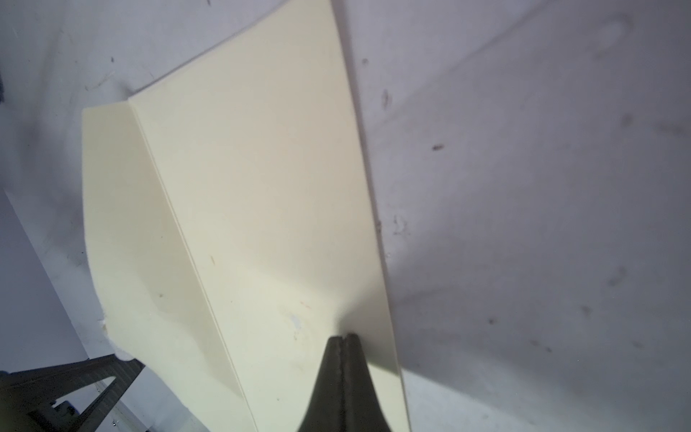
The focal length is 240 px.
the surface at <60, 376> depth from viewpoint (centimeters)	15.6
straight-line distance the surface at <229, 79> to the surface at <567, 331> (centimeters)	11.8
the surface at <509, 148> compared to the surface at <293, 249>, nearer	surface at <509, 148>
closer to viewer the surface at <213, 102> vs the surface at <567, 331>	surface at <567, 331>
